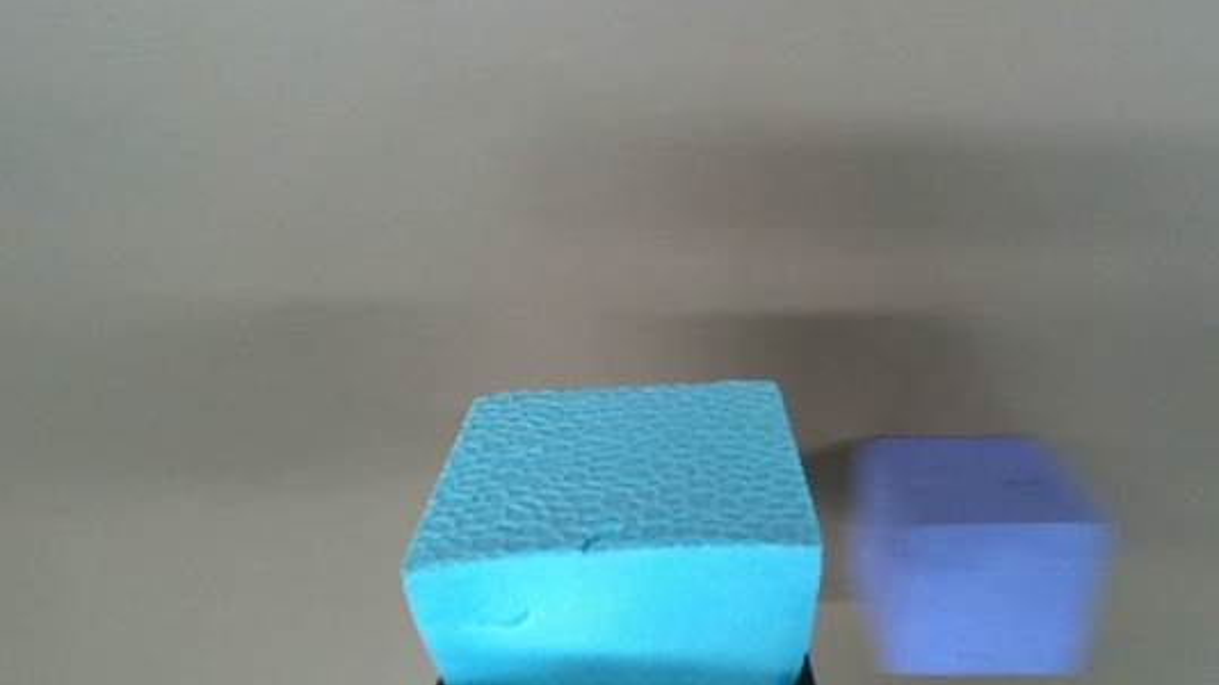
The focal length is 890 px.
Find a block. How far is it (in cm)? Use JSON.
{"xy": [978, 544], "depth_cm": 27.6}
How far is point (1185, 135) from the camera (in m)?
0.288
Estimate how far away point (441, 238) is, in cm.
29.9
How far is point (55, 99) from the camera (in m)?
0.280
